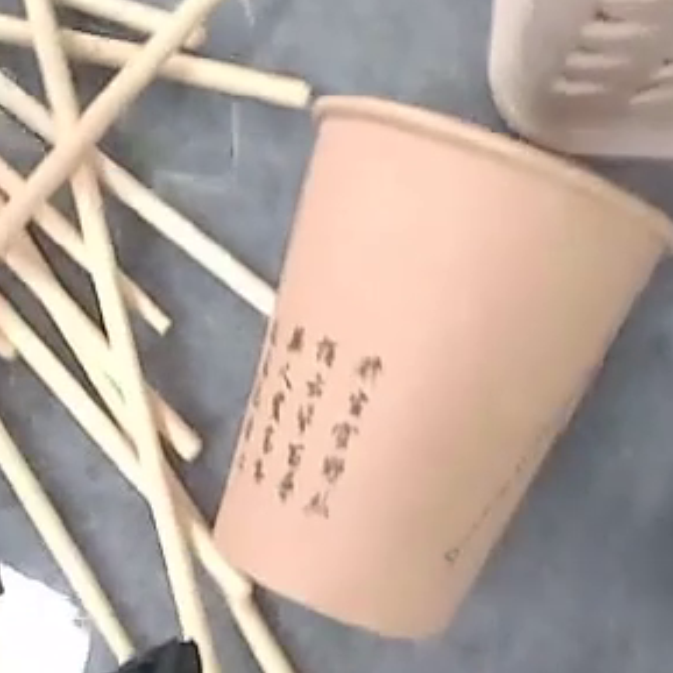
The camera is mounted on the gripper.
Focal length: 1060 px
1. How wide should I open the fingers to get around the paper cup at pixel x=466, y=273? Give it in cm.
approximately 5.8 centimeters
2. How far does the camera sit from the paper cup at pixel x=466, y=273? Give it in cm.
approximately 17.6 centimeters
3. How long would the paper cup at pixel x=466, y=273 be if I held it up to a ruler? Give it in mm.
approximately 87 millimeters
